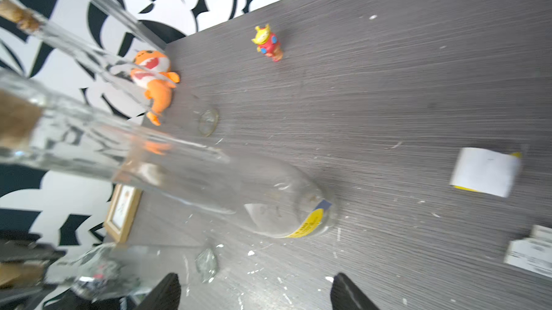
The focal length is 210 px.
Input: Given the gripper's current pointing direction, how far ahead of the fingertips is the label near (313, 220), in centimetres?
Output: 10.1
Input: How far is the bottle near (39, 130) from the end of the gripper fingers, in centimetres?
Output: 9.9
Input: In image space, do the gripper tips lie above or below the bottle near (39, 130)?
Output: below
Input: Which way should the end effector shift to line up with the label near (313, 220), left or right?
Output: right
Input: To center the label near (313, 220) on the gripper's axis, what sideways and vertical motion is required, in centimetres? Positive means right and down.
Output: (5.4, 5.2)
